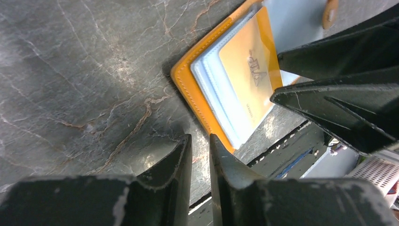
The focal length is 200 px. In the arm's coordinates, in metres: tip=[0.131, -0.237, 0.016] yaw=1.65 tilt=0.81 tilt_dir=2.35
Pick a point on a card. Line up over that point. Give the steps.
Card: at (249, 70)
Where the gripper would land: (193, 134)
Gap right in the image ≈ 0.044 m
Gap up in the image ≈ 0.046 m
Image right, in the arm's axes = (cos(yaw), sin(yaw)) = (cos(1.65), sin(1.65)) = (-0.079, 0.997)
Image up, in the arm's axes = (-sin(yaw), cos(yaw)) = (-0.997, -0.079)
Move = gap right · image right + gap up · image up = 0.044 · (-0.079, 0.997) + 0.046 · (-0.997, -0.079) = (-0.049, 0.040) m
New position = tip + move = (0.131, -0.237) + (-0.049, 0.040) = (0.082, -0.197) m
Distance to move = √((-0.049)² + 0.040²) = 0.063 m
Lined up before the move (within 0.02 m)? 0.063 ≥ 0.02, so no
